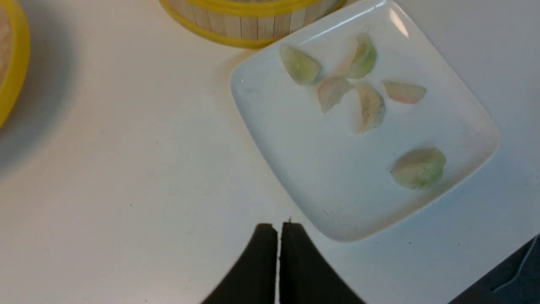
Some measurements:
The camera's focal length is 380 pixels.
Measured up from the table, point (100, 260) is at 0.0 centimetres.
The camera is 39.1 centimetres above the table.
